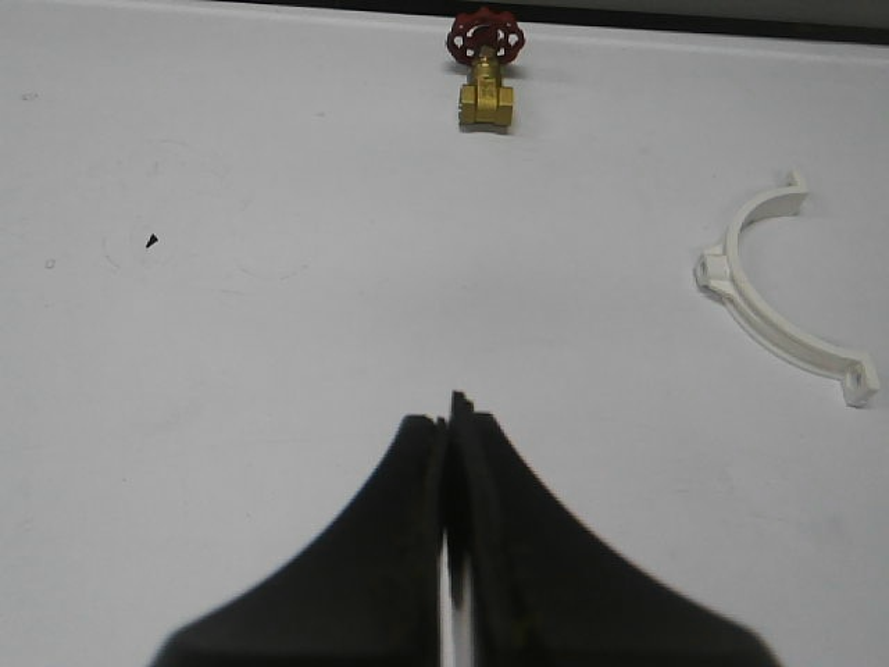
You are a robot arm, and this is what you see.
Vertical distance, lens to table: 30 cm
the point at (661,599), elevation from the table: 24 cm
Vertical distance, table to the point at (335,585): 23 cm
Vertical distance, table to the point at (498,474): 21 cm
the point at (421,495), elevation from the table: 21 cm
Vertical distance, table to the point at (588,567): 23 cm
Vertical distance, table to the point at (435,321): 0 cm
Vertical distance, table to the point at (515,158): 0 cm
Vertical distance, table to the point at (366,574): 23 cm
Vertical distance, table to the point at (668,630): 24 cm
